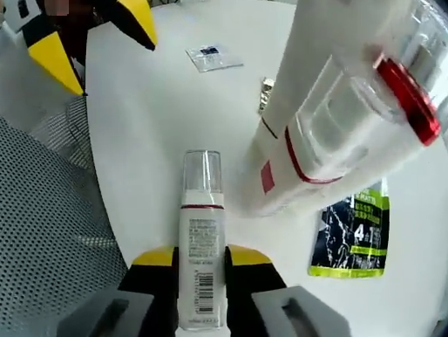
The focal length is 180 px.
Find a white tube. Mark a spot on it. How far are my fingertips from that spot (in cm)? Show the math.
Where the fingertips would meet: at (219, 241), depth: about 12.8 cm
White tube: at (201, 301), depth: about 8.8 cm
Forward = object depth - fingertip depth = 8.8 - 12.8 = -4.0 cm
Right of the fingertips: about -1.3 cm
Down from the fingertips: about 2.5 cm
Straight-line distance = sqrt(forward^2 + right^2 + down^2) = sqrt((-4.0)^2 + (-1.3)^2 + 2.5^2) = 4.9 cm
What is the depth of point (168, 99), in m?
0.18
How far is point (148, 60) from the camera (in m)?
0.22
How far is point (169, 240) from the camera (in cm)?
12.7
